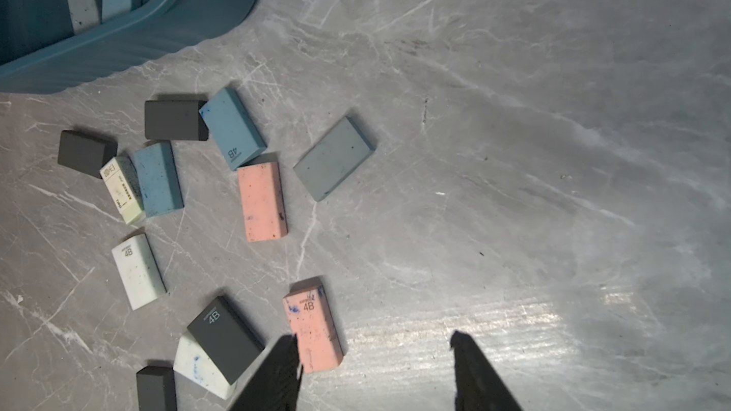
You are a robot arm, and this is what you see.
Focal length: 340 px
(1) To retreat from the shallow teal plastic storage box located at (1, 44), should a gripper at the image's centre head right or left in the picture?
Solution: Right.
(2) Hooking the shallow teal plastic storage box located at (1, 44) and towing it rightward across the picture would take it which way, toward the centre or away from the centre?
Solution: Toward the centre.
